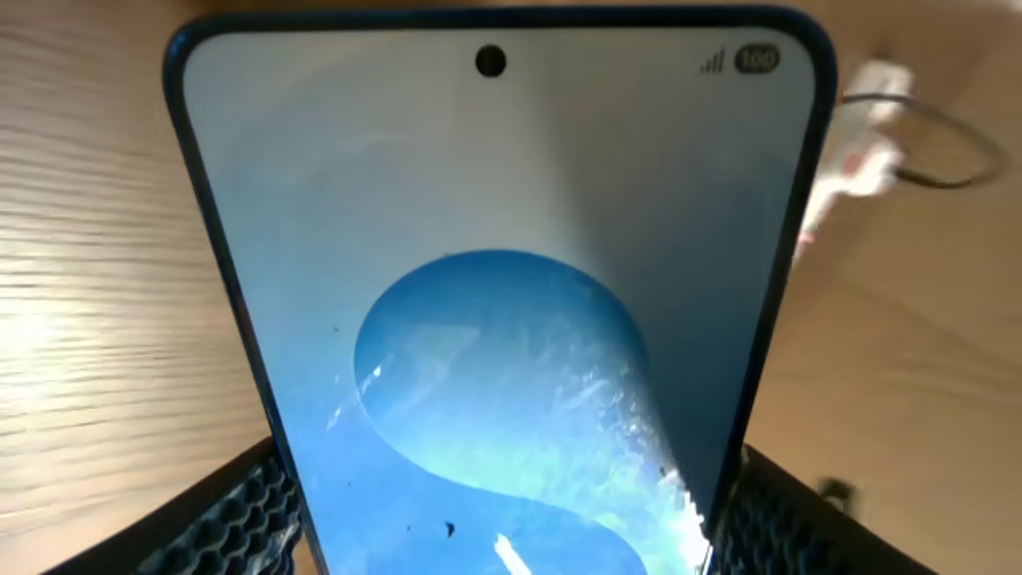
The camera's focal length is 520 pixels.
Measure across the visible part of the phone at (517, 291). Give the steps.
True size ≈ 7.7 cm
Edge pixels: (227, 291), (781, 291)
Apparent size = 781 − 227 = 554 px
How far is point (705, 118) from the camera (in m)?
0.062
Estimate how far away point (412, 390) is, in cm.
7.9
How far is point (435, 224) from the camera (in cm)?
6.8
